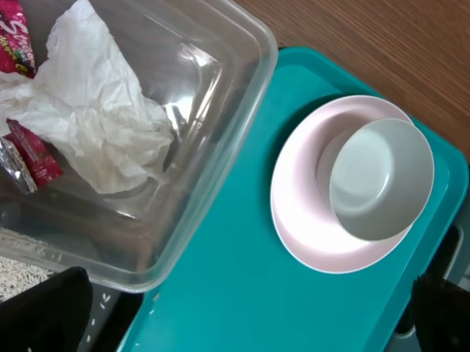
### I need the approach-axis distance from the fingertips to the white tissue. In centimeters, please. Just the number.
16.5

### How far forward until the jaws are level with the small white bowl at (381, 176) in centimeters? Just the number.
25.8

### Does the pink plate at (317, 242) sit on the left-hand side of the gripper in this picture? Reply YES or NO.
NO

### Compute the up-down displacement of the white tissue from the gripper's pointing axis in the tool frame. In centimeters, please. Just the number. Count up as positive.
0.6

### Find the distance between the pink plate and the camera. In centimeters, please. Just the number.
35.9

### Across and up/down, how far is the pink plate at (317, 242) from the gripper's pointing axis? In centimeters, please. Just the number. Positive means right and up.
(6.9, -15.7)

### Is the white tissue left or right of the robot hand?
left

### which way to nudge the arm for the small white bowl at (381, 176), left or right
right

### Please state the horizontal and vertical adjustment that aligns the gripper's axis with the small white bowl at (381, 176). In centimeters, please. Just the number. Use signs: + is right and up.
(14.2, -9.9)

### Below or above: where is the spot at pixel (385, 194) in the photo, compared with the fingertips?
above

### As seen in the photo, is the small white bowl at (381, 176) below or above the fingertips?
above

